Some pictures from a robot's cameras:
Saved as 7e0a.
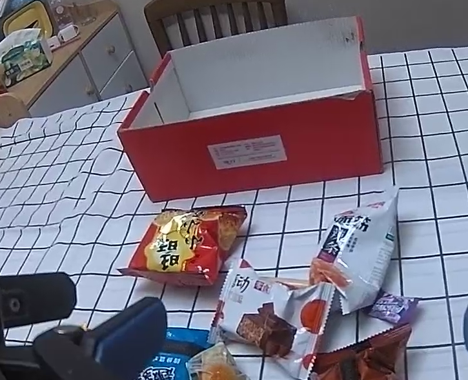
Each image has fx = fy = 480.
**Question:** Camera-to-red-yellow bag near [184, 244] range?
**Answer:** 45.8 centimeters

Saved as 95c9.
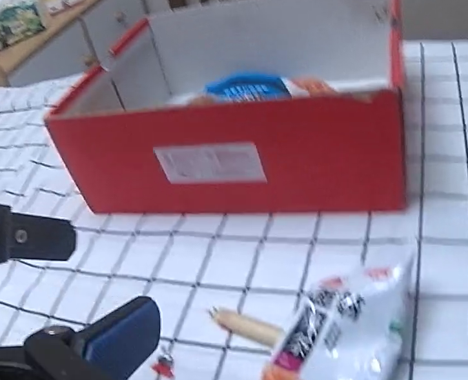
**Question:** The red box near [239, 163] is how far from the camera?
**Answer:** 34.2 centimeters

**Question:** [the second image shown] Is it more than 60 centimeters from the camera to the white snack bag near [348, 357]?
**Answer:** no

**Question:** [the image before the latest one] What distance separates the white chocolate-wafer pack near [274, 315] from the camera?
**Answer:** 36.0 centimeters

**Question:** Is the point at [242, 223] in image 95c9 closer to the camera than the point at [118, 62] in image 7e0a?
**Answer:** yes

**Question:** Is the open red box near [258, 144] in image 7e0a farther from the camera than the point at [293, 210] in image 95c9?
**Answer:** yes

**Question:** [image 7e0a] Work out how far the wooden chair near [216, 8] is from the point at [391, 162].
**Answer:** 99.9 centimeters

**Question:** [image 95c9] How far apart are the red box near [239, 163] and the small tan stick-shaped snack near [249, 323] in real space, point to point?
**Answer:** 11.4 centimeters

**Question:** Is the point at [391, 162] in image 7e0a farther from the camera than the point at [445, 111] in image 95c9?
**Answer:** yes

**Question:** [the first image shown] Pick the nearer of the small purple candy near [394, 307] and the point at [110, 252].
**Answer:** the small purple candy near [394, 307]

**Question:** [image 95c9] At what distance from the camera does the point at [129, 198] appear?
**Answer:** 40.5 centimeters

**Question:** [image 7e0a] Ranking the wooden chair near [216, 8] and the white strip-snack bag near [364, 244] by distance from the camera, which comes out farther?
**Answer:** the wooden chair

